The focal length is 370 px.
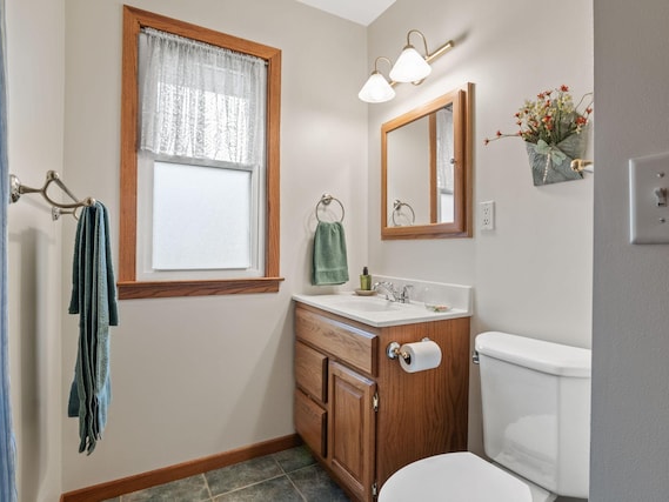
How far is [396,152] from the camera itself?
2.12 meters

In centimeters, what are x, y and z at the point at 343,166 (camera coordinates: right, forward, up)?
(6, 228, 53)

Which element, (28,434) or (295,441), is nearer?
(28,434)

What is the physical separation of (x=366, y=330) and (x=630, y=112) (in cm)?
116

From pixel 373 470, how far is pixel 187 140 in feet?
5.66

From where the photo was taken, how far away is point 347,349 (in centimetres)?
158

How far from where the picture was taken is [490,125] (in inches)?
61.2

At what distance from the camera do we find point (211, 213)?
1944mm

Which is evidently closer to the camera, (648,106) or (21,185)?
(648,106)

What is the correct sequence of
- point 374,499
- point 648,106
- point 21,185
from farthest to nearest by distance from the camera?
point 374,499, point 21,185, point 648,106

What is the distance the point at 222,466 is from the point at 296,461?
15.1 inches

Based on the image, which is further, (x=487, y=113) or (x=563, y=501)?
(x=487, y=113)

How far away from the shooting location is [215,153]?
6.32ft

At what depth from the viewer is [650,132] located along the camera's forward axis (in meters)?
0.43

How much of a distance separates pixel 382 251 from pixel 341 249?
0.25 meters

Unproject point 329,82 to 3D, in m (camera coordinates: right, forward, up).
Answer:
(-0.03, 2.24, 1.03)

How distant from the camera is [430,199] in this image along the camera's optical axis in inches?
73.1

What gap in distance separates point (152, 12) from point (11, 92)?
123cm

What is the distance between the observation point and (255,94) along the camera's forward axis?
6.65 ft

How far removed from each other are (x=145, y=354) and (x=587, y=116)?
2059 mm

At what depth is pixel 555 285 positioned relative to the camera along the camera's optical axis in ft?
4.25

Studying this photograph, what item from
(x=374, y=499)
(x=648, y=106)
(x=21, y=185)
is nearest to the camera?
(x=648, y=106)

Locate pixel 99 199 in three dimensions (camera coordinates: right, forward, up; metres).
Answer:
(-1.07, 1.69, 0.24)
